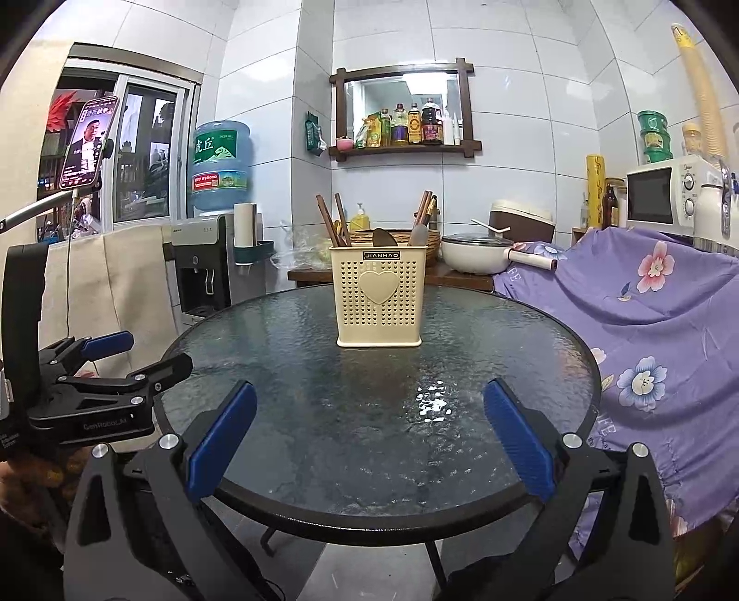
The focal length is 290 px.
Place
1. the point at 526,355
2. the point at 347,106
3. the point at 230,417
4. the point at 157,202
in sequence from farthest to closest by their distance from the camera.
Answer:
the point at 347,106 > the point at 157,202 > the point at 526,355 > the point at 230,417

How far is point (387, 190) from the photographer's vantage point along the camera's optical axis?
139.4 cm

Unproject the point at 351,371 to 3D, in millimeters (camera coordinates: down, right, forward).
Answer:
(100, -24, 376)

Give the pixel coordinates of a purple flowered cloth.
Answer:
[647,296]

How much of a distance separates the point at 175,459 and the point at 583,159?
170.7 centimetres

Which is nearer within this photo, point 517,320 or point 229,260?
point 517,320

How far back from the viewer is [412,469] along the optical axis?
0.208 meters

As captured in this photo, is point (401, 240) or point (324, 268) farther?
point (324, 268)

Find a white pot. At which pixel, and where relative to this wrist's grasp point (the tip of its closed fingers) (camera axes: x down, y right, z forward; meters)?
[476, 254], offset (-0.186, 0.370, 0.796)

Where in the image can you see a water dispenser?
(203, 273)

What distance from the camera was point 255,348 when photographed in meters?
0.445

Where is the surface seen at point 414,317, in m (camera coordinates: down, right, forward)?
(0.030, 0.069, 0.433)

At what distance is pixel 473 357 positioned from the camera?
0.400 meters

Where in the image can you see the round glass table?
(508, 352)

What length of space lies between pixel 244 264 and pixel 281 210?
29.9cm

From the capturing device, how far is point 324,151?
1.335 meters

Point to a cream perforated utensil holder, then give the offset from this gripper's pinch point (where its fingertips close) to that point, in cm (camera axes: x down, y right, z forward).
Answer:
(380, 297), offset (-3.8, 1.6, 29.3)

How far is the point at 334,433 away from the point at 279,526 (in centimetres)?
11.4

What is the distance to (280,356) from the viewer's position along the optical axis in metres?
0.420

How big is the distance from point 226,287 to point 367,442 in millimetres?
967

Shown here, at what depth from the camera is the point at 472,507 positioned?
158 millimetres

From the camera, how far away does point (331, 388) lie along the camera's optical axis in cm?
33.7
